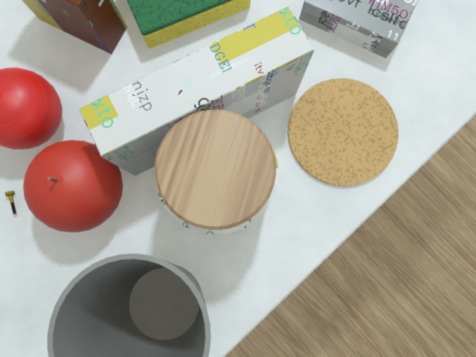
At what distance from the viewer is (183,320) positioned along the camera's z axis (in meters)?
0.32

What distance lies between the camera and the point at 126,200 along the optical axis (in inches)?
13.28

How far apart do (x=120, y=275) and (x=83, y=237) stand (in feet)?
0.25

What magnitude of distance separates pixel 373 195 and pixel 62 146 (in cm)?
24.9

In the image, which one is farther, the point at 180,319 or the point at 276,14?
the point at 180,319

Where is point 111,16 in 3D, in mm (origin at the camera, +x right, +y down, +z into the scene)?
(-103, -132, 325)

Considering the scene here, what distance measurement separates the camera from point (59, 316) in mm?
221

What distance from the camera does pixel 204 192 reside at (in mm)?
244

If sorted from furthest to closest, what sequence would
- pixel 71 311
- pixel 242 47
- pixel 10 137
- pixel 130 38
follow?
pixel 130 38
pixel 10 137
pixel 242 47
pixel 71 311

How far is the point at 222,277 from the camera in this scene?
0.33 metres

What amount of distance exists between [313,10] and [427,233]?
824 millimetres

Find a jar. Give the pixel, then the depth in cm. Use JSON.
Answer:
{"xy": [216, 172], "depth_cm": 24.5}

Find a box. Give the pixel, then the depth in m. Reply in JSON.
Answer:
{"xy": [199, 84], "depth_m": 0.261}

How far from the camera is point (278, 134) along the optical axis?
345 millimetres

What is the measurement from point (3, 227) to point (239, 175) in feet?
0.72

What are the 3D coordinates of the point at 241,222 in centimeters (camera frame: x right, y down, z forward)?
(0.2, 2.7, 24.2)

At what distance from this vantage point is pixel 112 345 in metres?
0.28

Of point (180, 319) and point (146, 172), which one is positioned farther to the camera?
point (146, 172)

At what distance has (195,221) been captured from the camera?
0.791 ft
